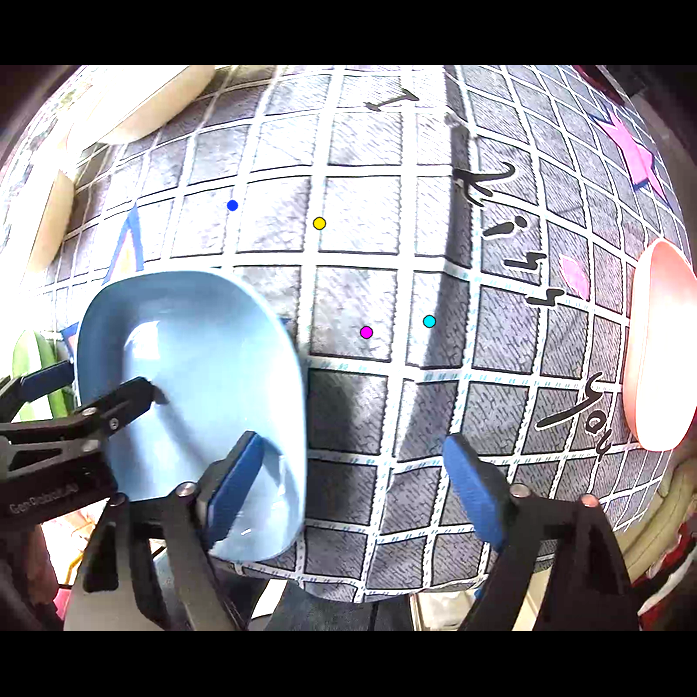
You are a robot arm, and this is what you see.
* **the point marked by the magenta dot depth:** 11.3 cm.
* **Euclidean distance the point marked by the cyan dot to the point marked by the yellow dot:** 6.5 cm.
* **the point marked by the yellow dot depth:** 10.7 cm.
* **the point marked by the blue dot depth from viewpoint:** 10.9 cm.
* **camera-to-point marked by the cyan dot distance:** 10.9 cm.
